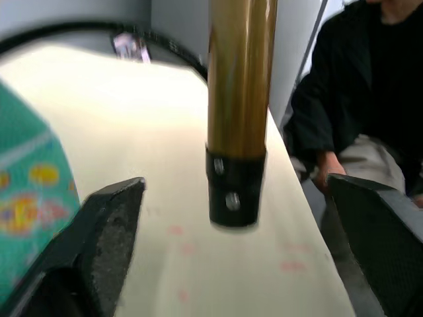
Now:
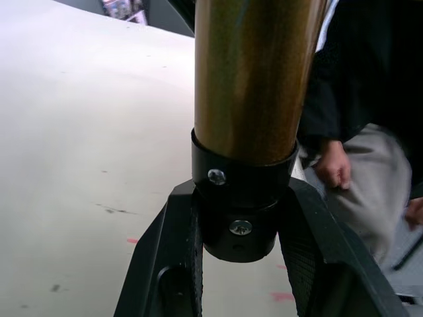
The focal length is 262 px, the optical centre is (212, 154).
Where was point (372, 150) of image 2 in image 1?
[365, 159]
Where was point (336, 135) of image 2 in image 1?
[330, 147]
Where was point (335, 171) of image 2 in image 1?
hidden
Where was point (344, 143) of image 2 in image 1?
[338, 154]
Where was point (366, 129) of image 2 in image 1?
[358, 140]
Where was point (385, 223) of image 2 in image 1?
hidden
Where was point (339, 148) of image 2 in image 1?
[333, 158]
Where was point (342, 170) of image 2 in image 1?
hidden
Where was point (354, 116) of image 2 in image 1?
[345, 129]
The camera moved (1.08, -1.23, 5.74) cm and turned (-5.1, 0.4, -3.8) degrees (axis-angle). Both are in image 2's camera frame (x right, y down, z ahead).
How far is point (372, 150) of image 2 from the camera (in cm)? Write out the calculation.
In image 1: (365, 159)
Lens distortion: small
Corrected for the turn = (365, 159) rotated by (5.1, -0.4, 3.8) degrees = (363, 146)
Parallax in x = 363 - 372 = -9 px, too small to triangulate
Depth ≈ 64.9 cm
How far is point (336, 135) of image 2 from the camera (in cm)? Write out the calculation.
In image 1: (330, 147)
Lens distortion: small
Corrected for the turn = (330, 147) rotated by (5.1, -0.4, 3.8) degrees = (329, 131)
Parallax in x = 329 - 336 = -7 px, too small to triangulate
Depth ≈ 64.6 cm
